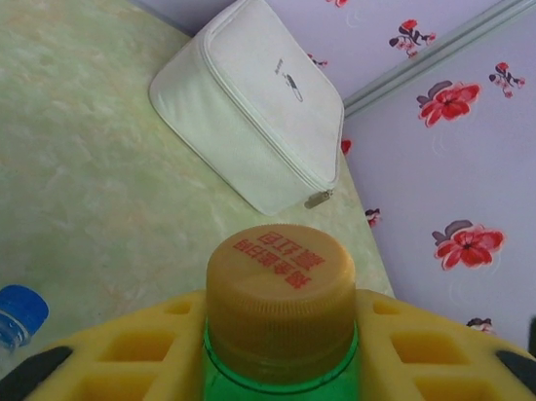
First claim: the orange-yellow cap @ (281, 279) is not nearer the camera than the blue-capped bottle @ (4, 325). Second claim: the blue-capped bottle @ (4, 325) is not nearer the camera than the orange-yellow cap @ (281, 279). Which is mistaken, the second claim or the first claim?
the first claim
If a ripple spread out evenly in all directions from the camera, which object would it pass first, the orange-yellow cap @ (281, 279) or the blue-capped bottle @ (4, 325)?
the orange-yellow cap
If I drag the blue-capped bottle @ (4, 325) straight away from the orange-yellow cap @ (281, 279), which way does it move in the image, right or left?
left
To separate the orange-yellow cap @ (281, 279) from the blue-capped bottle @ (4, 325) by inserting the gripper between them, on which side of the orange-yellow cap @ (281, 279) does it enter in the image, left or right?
left
